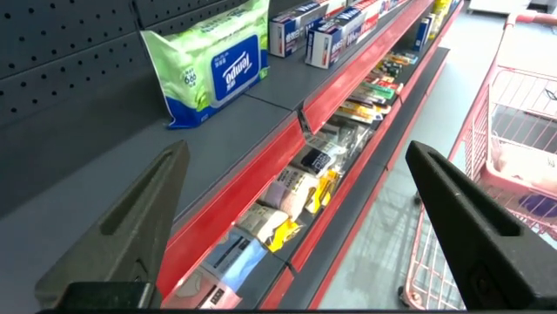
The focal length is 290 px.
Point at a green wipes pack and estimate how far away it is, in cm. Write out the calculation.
Location: (210, 58)
Edges: (206, 20), (230, 101)
Apparent size = √((230 − 206)² + (101 − 20)²) = 84 px
Physical size ≈ 10.0 cm
Distance = focal length × physical size ÷ apparent size = 290 × 10.0 ÷ 84 = 34.5 cm
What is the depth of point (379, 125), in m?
1.031
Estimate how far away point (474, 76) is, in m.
2.256
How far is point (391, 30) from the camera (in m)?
0.624
